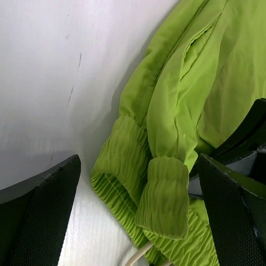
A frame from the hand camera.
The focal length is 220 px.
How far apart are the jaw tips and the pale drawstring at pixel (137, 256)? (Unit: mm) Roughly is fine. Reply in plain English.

The separation between the fingertips and the pale drawstring at pixel (137, 256) measures 92mm.

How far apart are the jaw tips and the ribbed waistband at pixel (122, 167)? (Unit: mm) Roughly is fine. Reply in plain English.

The separation between the fingertips and the ribbed waistband at pixel (122, 167) measures 12mm.

